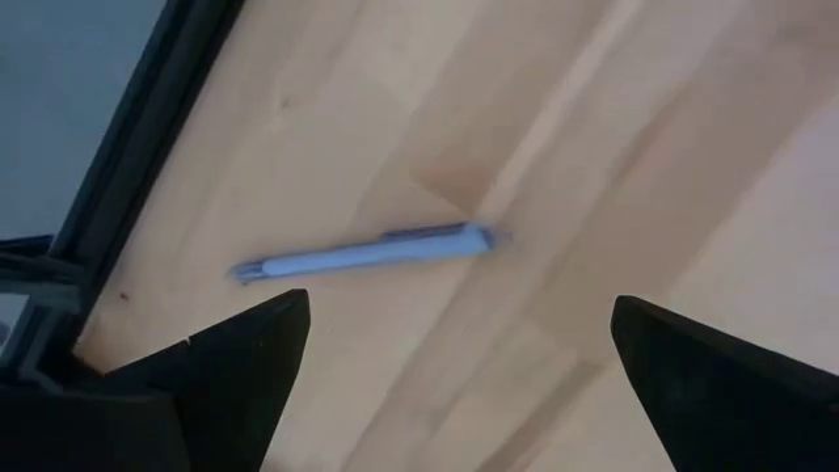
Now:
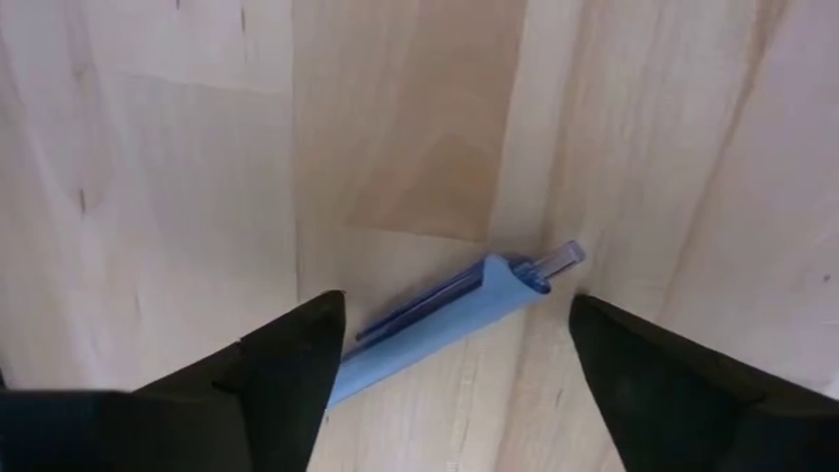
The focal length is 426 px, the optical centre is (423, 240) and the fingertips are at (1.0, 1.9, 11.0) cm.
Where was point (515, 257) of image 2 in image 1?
[483, 228]
